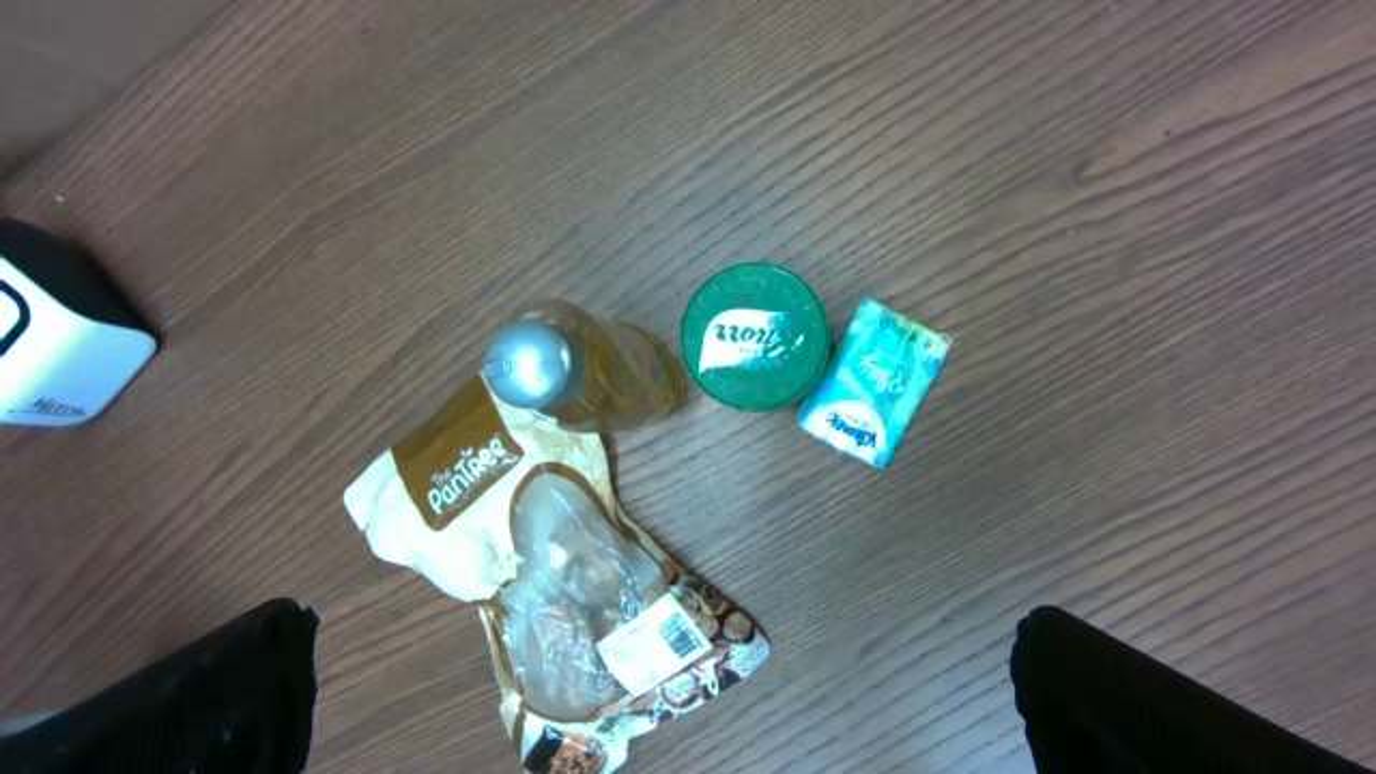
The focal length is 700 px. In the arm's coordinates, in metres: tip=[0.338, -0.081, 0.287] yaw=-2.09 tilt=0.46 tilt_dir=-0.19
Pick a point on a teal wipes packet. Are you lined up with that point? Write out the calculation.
Teal wipes packet: at (856, 411)
Going straight down, the gripper lands at: (768, 450)
Offset right in the image ≈ 0.046 m
Offset up in the image ≈ 0.023 m
Image right, in the arm's axes = (cos(yaw), sin(yaw)) = (cos(-2.09), sin(-2.09)) = (-0.496, -0.868)
Image up, in the arm's axes = (-sin(yaw), cos(yaw)) = (0.868, -0.496)
Move = offset right × image right + offset up × image up = 0.046 × (-0.496, -0.868) + 0.023 × (0.868, -0.496) = (-0.003, -0.051) m
Goal = tip + move = (0.338, -0.081) + (-0.003, -0.051) = (0.335, -0.132) m
Distance to move = √((-0.003)² + (-0.051)²) = 0.051 m
Lined up (within 0.02 m)? 0.051 ≥ 0.02, so no
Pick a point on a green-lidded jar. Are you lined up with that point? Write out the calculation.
Green-lidded jar: at (757, 336)
Going straight down, the gripper lands at: (768, 450)
Offset right in the image ≈ -0.001 m
Offset up in the image ≈ 0.056 m
Image right, in the arm's axes = (cos(yaw), sin(yaw)) = (cos(-2.09), sin(-2.09)) = (-0.496, -0.868)
Image up, in the arm's axes = (-sin(yaw), cos(yaw)) = (0.868, -0.496)
Move = offset right × image right + offset up × image up = -0.001 × (-0.496, -0.868) + 0.056 × (0.868, -0.496) = (0.049, -0.027) m
Goal = tip + move = (0.338, -0.081) + (0.049, -0.027) = (0.387, -0.108) m
Distance to move = √(0.049² + (-0.027)²) = 0.056 m
Lined up (within 0.02 m)? 0.056 ≥ 0.02, so no
